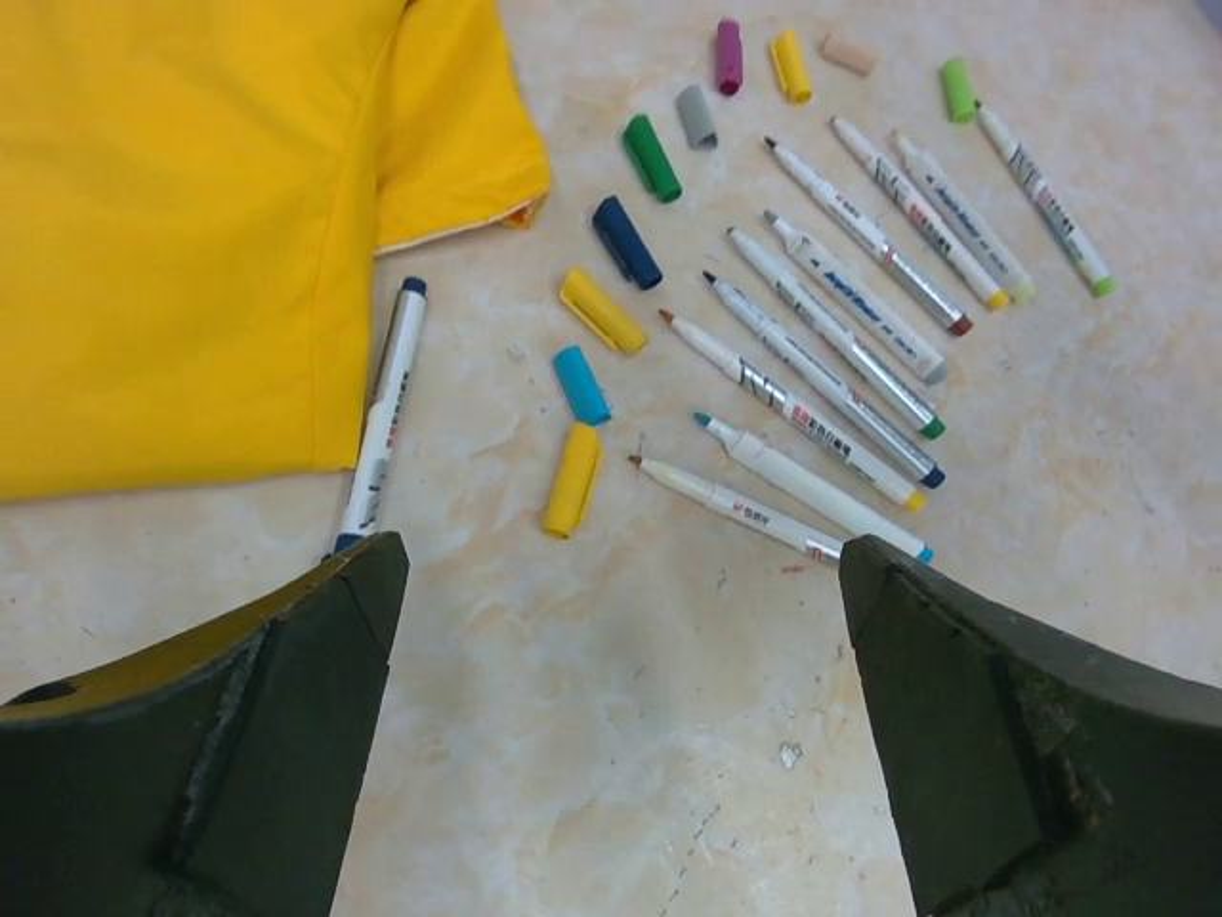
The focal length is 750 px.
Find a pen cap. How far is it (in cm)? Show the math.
Location: (581, 384)
Edge pixels: (564, 349), (598, 424)
Size in the image = √((598 - 564)² + (424 - 349)²) = 82 px
Actual size ≈ 3.2 cm
Depth = focal length × actual size / size in the image = 750 × 3.2 / 82 = 29.3 cm
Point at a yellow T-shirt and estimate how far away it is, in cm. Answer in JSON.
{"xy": [191, 230], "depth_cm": 22.6}
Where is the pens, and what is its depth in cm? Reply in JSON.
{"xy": [821, 375], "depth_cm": 31.6}
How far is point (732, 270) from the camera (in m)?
0.333
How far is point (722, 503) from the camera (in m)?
0.281
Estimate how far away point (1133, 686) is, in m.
0.075
